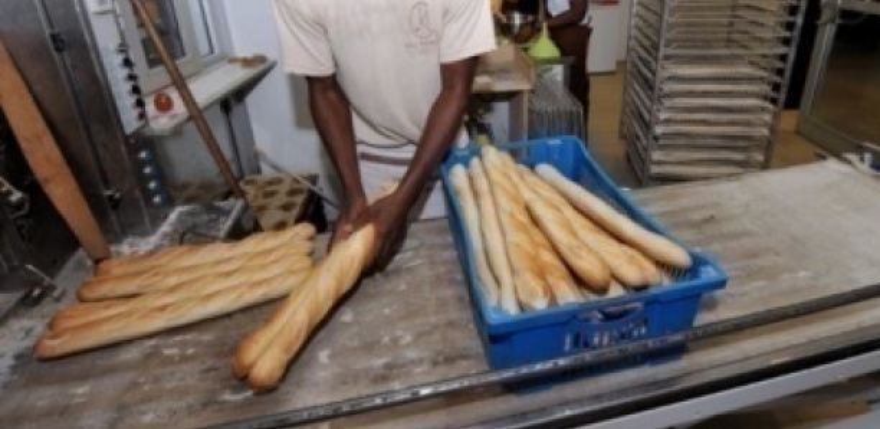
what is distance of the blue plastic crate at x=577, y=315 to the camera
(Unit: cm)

About 103.2 cm from the camera.

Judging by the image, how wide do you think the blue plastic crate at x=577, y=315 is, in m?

0.447 m wide.

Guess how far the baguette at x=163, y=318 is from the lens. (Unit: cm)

122.6 cm.

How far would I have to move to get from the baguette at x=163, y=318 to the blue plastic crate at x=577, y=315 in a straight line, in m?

Around 0.759 m.

